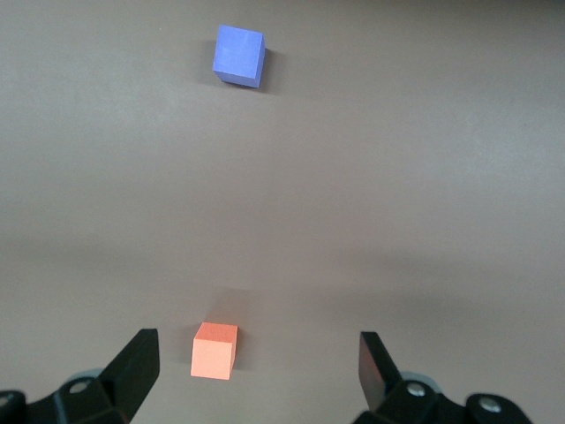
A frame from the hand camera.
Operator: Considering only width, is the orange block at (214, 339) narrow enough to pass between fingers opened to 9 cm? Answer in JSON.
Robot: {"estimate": true}
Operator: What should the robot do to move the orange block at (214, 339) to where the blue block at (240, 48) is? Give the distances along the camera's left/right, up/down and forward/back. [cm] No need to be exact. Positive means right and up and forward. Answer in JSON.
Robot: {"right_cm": 5, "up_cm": 42, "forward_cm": -7}
